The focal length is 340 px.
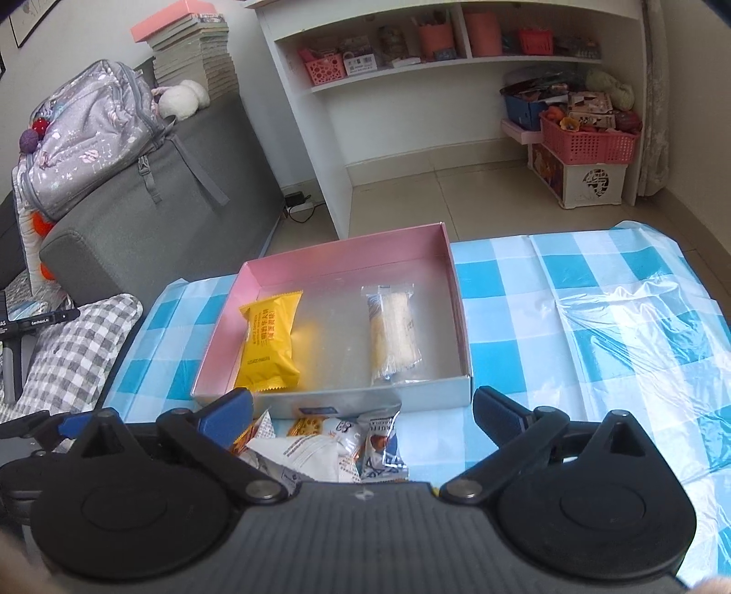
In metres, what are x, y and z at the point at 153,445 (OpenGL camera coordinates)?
(-0.057, -0.036, -0.074)

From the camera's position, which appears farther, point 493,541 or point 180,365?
point 180,365

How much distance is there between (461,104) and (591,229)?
62.7cm

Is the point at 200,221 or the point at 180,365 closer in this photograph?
the point at 180,365

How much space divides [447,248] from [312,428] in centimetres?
21.2

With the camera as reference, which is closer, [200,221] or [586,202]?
[200,221]

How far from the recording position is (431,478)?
0.746ft

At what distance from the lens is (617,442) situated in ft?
0.23

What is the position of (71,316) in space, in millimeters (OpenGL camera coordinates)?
(-489, -9, -414)

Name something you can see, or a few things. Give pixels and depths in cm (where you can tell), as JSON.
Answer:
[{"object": "grey sofa", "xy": [151, 220], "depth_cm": 55.3}, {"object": "pink box", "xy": [459, 315], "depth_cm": 27.7}, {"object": "yellow snack pack", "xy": [270, 341], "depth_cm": 30.8}, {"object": "clear-wrapped cake roll", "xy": [395, 334]}, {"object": "backpack", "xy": [92, 133]}]

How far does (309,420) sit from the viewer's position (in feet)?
0.94

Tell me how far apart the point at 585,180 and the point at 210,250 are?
106.2 centimetres

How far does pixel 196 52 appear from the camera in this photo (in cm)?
64.8

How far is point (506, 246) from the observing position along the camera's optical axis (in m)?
0.37

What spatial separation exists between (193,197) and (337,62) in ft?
1.88

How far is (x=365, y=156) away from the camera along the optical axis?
1.19 metres

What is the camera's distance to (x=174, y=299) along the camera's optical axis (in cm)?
47.8

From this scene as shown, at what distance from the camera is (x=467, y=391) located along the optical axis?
0.24 meters
